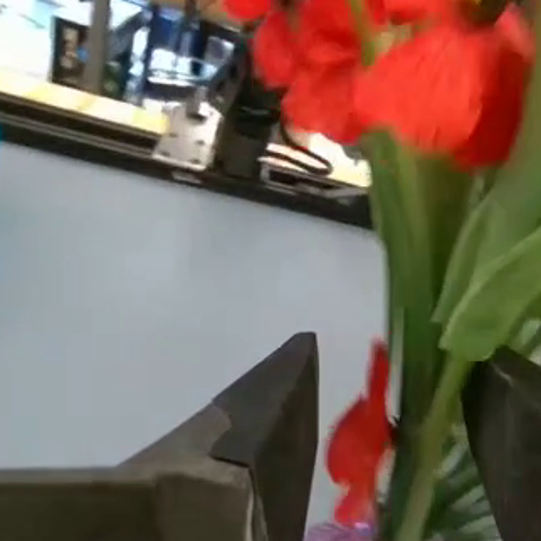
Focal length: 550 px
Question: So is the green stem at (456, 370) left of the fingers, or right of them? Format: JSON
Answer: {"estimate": "right"}

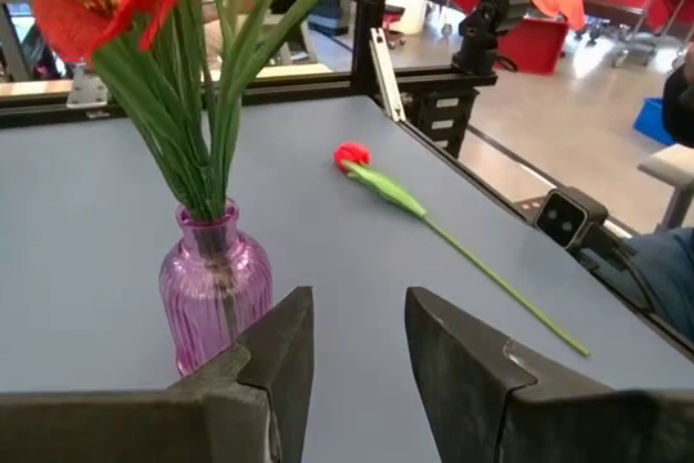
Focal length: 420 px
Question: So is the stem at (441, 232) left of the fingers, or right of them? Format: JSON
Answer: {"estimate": "right"}

